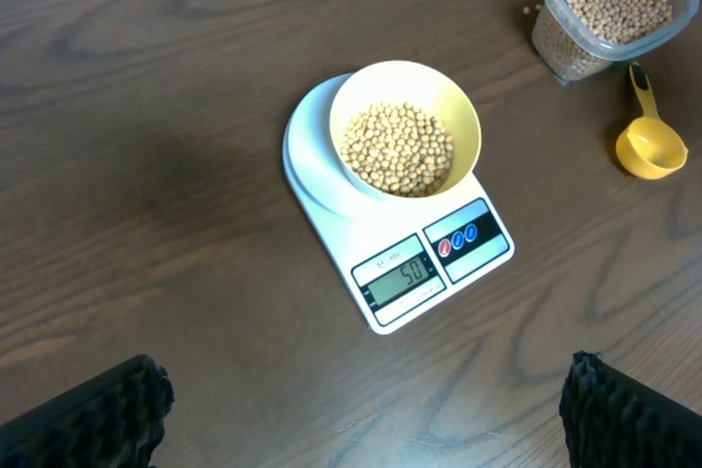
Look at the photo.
Prompt: In the gripper's own frame, where vertically is the pale yellow bowl at 397,82 compared with the gripper's line of pointing?
Response: 30 mm up.

Prompt: Please estimate how far the pale yellow bowl at 397,82 lies ahead of the gripper tips along its pointing axis.
Response: About 305 mm.

Prompt: After a 500 mm push forward along its pointing axis, is the end effector still shy of the display at 408,274? Write 1 for yes and 0 for no.
Response: 0

Prompt: Sideways, where's the display at 408,274 compared to the fingertips?
Response: 33 mm right.

Prompt: Figure out whether the pale yellow bowl at 397,82 lies left or right of the hand.
Response: Right.

